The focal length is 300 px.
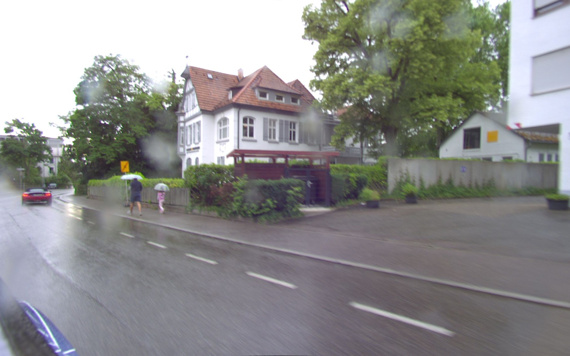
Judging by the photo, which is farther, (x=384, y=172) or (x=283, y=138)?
(x=283, y=138)

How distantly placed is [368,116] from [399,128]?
3.47 metres

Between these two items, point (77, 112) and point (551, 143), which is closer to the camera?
point (551, 143)

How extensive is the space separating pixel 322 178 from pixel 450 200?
22.2ft

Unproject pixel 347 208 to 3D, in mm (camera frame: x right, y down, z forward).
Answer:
(2875, 1325, 12780)

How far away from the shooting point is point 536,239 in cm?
618

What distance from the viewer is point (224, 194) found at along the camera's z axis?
11174 mm

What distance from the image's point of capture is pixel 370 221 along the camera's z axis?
9.08 m

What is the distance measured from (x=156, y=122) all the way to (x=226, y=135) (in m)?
15.6

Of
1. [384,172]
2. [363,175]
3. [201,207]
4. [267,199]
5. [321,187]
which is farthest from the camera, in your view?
[384,172]

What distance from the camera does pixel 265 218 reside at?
382 inches

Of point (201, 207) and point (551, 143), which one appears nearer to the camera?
point (201, 207)

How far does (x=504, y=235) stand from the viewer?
6797 millimetres

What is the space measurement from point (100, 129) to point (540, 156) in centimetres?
4128

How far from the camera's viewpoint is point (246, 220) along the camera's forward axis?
10271 mm

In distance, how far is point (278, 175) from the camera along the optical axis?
12093mm

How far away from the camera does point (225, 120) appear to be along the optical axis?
27003 mm

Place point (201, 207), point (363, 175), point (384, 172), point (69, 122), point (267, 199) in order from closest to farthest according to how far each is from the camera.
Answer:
point (267, 199)
point (201, 207)
point (363, 175)
point (384, 172)
point (69, 122)

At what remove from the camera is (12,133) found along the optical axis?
60.0 m

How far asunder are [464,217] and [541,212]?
2.44 metres

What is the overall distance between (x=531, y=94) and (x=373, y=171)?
23.4 ft

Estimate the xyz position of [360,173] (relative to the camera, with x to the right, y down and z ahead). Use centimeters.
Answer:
(419, -19, 1557)

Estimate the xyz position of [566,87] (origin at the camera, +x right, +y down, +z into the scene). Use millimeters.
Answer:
(9622, -2942, 9950)
